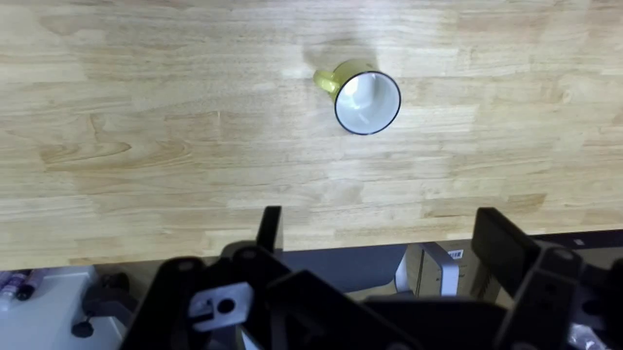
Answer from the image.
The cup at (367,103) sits 586 millimeters from the camera.
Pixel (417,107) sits 612 millimeters from the camera.
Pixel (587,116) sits 663 millimeters from the camera.
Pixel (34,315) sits 1414 millimeters from the camera.
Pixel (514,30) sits 558 millimeters from the camera.
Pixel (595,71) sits 614 millimeters from the camera.
